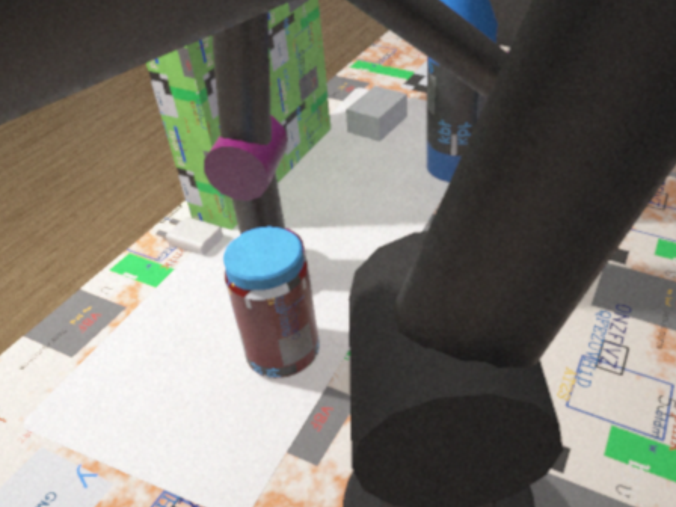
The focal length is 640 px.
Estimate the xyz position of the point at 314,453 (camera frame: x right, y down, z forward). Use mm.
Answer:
(-17, 157, 521)

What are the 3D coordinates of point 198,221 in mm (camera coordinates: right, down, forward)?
(-150, -37, 728)

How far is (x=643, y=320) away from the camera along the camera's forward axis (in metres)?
0.586

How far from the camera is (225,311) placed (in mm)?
645

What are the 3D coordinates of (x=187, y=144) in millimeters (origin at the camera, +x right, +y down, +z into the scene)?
(-150, -112, 677)

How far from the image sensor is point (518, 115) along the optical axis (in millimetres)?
224

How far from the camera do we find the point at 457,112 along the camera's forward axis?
705mm

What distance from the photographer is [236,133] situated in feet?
1.786

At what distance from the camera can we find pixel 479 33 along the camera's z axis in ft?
1.726

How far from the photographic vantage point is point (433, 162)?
76.9 cm

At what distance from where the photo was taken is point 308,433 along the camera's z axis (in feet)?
1.755

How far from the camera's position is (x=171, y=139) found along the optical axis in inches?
26.95

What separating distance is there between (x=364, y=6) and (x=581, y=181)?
1.054 ft
